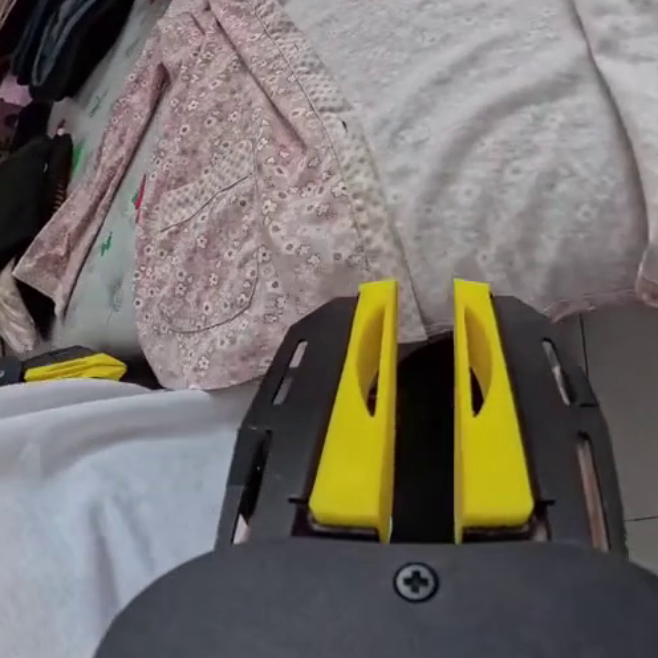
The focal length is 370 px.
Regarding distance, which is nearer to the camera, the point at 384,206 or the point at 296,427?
the point at 296,427

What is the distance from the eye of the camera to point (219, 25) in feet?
1.035

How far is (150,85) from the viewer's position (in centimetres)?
40.6

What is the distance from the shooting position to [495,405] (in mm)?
73

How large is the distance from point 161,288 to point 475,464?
327 millimetres

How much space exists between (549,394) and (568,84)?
0.539ft

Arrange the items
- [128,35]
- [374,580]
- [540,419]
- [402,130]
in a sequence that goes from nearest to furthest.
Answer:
[374,580]
[540,419]
[402,130]
[128,35]

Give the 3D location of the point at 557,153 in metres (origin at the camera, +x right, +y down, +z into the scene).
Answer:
(0.106, -0.083, 0.141)

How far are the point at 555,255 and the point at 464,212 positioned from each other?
1.96 inches

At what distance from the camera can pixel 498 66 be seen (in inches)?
6.10

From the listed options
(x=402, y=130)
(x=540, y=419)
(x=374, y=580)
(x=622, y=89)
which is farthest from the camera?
(x=402, y=130)

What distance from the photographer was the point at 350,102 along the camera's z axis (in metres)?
0.213

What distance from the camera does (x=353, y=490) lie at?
0.217 feet

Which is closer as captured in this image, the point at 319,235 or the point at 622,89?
the point at 622,89

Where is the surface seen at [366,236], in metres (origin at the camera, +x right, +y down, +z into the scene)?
(0.020, -0.050, 0.199)

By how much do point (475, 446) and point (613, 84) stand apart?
0.596 feet

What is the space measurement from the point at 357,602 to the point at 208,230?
28.9 cm

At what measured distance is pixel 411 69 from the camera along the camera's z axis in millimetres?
188

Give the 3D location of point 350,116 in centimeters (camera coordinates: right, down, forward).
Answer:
(1.0, -13.3, 21.2)

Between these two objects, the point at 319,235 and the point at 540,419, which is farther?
the point at 319,235

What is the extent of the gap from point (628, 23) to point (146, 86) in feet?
1.748

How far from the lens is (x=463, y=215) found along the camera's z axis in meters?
0.172

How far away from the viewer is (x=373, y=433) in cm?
7.5
